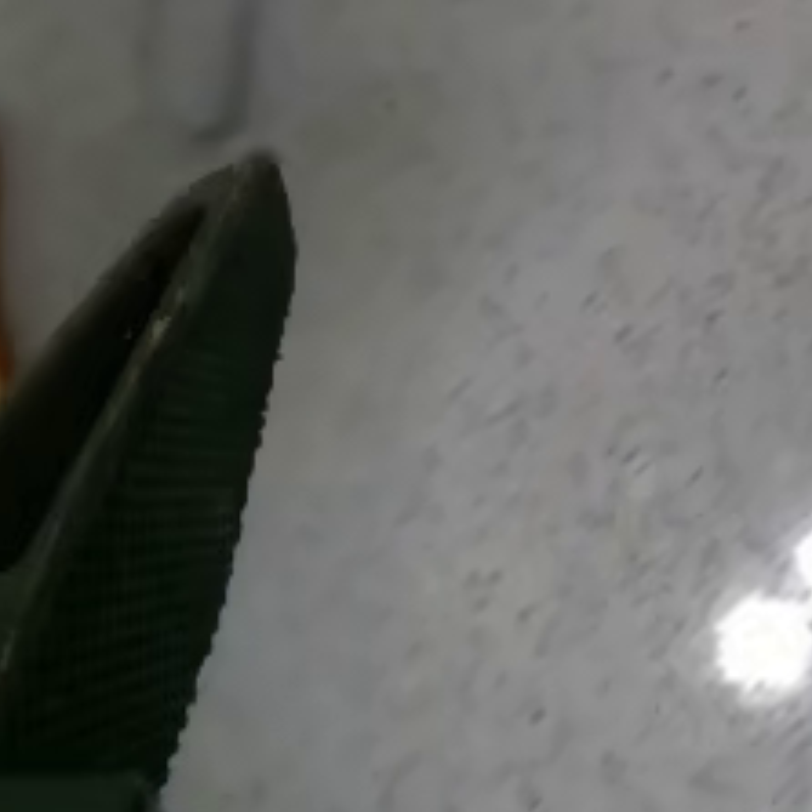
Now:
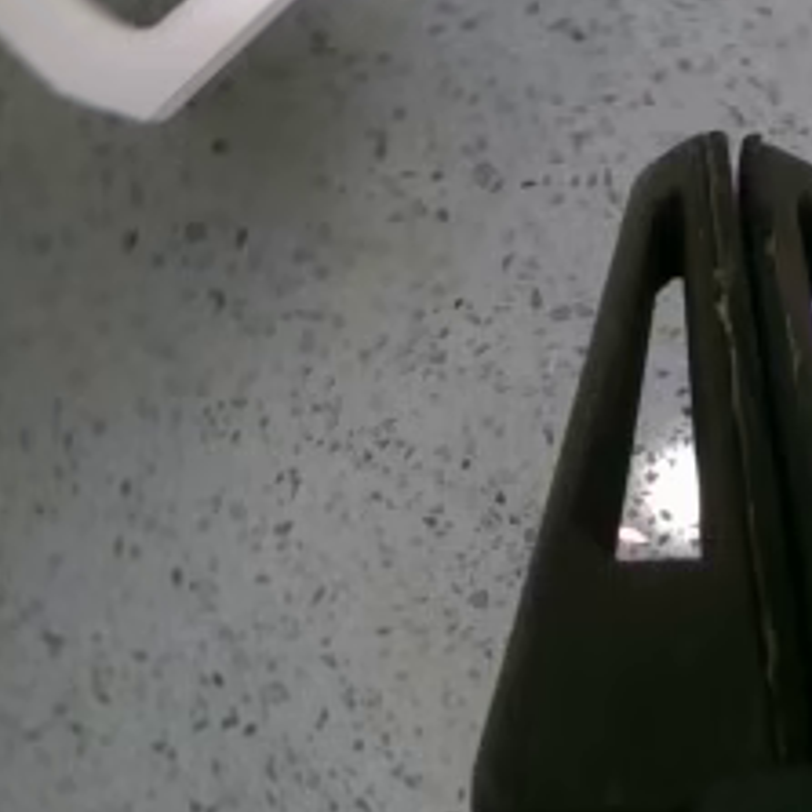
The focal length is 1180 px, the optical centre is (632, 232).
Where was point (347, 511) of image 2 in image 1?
[759, 320]
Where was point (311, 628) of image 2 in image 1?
[710, 398]
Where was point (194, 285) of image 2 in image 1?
[698, 120]
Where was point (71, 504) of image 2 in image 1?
[568, 255]
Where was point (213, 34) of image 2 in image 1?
out of view
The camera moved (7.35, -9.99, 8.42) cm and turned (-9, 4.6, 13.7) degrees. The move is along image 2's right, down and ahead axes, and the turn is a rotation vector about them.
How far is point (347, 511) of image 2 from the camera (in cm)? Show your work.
In image 1: (759, 320)
Lens distortion: small
Corrected for the turn = (759, 320) rotated by (9, -4.6, -13.7) degrees = (660, 115)
Shift in y = 115 - 511 = -396 px
Pixels from centre = 115 - 232 = -117 px
Depth = (focal length × move down - pixels from centre × move ahead) / shift = (1180 × (-9.99) - (-117) × 8.42) / (-396) = (-11788.2 - (-985.14)) / (-396) = -10803.06 / (-396) = 27.3 cm
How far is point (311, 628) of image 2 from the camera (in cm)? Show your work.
In image 1: (710, 398)
Lens distortion: small
Corrected for the turn = (710, 398) rotated by (9, -4.6, -13.7) degrees = (630, 201)
Shift in y = 201 - 628 = -427 px
Pixels from centre = 201 - 232 = -31 px
Depth = (focal length × move down - pixels from centre × move ahead) / shift = (1180 × (-9.99) - (-31) × 8.42) / (-427) = (-11788.2 - (-261.02)) / (-427) = -11527.18 / (-427) = 27.0 cm
